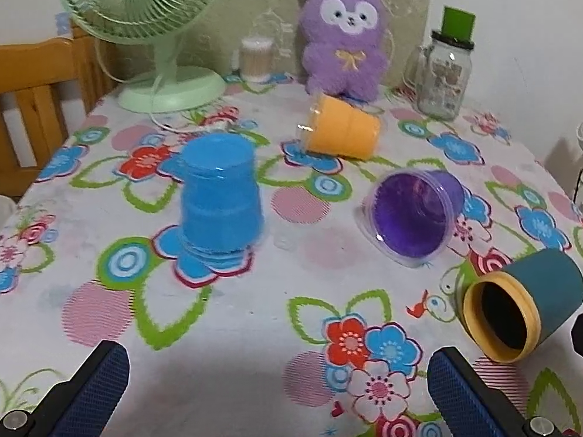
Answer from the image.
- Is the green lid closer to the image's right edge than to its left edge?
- yes
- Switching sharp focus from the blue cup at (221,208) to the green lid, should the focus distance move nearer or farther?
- farther
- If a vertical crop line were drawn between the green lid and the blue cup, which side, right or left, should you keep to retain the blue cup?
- left
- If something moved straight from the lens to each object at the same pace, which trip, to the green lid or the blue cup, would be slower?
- the green lid
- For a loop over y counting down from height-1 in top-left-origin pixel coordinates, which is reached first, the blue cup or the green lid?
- the blue cup
